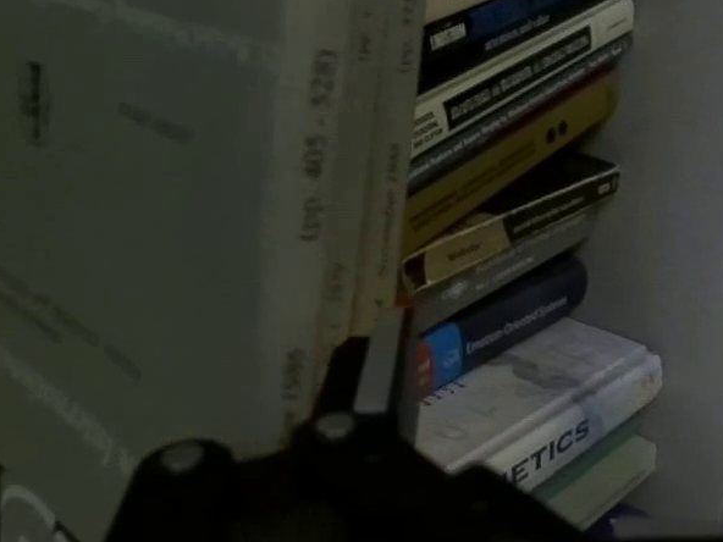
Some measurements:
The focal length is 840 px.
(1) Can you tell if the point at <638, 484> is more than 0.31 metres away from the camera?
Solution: Yes
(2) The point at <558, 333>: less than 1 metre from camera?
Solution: Yes
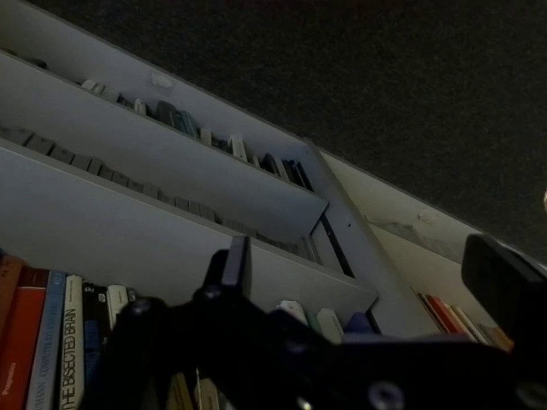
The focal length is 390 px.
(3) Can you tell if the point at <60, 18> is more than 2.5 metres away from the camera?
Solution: No
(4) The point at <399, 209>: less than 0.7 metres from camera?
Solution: No
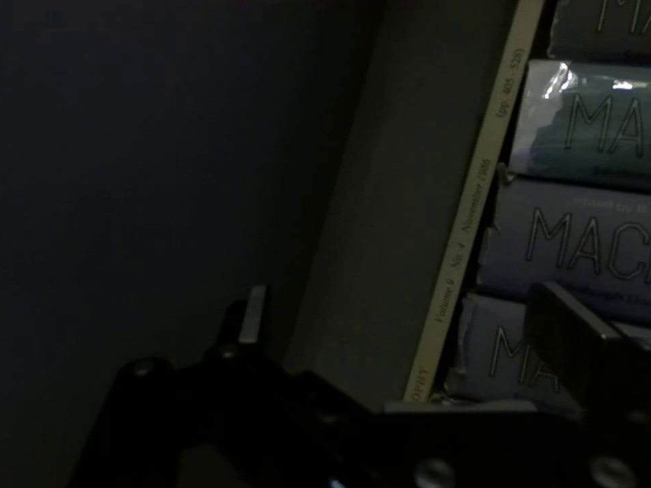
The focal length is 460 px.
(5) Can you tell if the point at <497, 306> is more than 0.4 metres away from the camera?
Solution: No
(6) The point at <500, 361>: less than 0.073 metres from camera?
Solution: No
